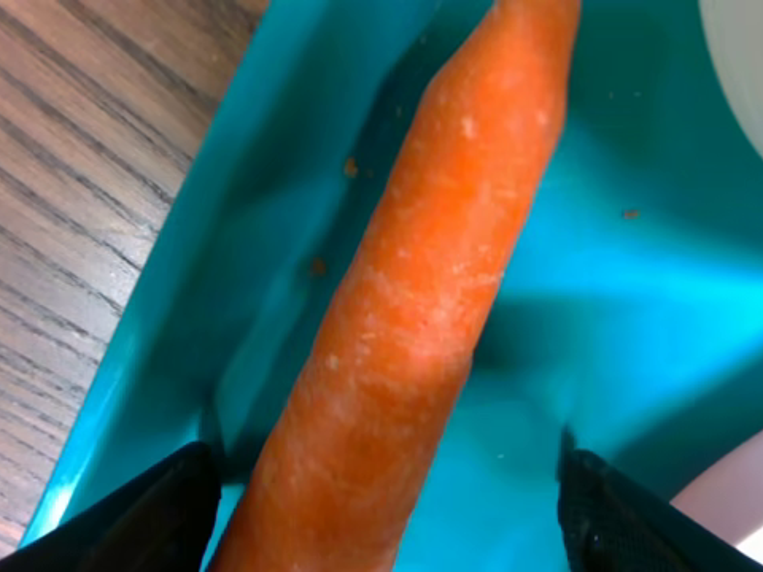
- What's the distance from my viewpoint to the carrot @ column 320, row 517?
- approximately 0.069 m
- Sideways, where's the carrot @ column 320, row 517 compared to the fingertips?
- left by 0.009 m
